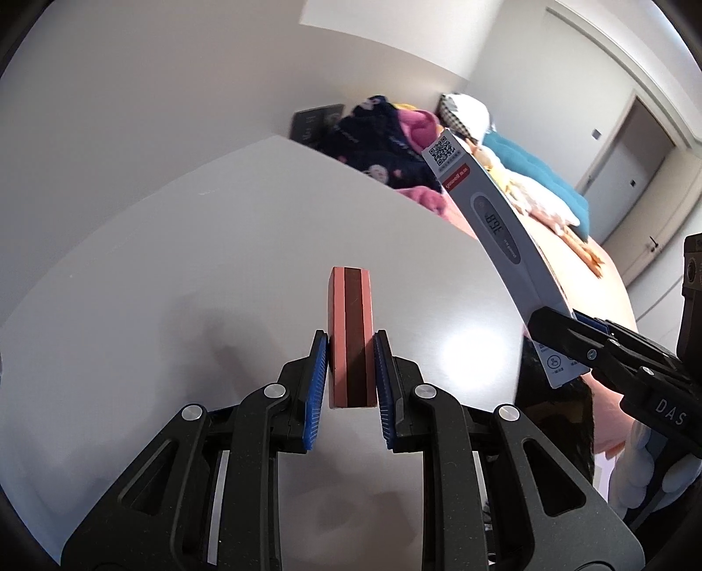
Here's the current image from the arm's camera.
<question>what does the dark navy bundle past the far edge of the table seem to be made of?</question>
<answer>soft fabric</answer>
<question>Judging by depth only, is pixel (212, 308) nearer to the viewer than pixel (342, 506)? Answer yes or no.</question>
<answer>no</answer>
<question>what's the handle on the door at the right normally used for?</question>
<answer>it's used for opening and closing the door.</answer>
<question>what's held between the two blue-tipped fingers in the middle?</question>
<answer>a small pink and brown striped box</answer>
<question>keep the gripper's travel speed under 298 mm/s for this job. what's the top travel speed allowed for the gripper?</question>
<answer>the gripper has to stay under 298 mm/s.</answer>
